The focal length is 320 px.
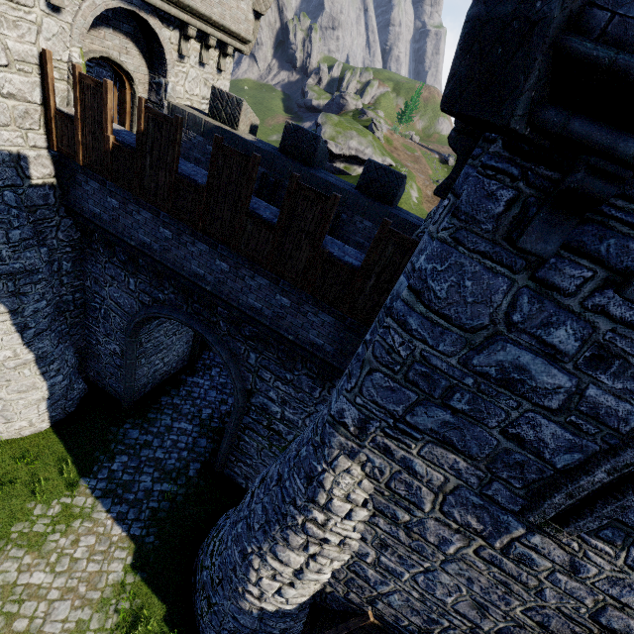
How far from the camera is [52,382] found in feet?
38.8

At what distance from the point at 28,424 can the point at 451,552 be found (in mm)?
14447

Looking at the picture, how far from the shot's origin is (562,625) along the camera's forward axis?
4.99 m

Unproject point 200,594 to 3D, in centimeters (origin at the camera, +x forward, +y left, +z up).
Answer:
(930, 342, -816)

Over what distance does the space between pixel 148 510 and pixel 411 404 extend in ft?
38.3

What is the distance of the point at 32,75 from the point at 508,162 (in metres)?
10.7

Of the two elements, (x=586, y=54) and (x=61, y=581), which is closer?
(x=586, y=54)

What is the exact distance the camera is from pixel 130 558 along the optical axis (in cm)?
1022

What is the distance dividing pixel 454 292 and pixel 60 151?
10594 millimetres

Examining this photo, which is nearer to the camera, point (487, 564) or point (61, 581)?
point (487, 564)

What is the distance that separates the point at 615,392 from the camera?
132 inches

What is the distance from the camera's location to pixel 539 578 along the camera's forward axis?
478cm

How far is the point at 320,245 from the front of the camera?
6.70m

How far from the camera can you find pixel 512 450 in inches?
161

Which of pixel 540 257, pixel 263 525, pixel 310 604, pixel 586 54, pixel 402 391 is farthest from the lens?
pixel 310 604

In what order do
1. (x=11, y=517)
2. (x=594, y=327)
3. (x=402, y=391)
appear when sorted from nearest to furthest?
(x=594, y=327) → (x=402, y=391) → (x=11, y=517)

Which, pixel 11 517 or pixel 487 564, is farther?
pixel 11 517

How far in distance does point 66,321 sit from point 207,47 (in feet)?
36.8

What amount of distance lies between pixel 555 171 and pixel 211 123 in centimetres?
1094

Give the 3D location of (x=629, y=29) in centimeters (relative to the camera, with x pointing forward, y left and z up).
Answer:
(203, -200, 185)

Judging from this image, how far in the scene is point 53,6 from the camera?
7.32m

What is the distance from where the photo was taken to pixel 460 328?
372 cm

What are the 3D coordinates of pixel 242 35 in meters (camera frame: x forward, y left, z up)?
(11.72, 2.76, 10.42)
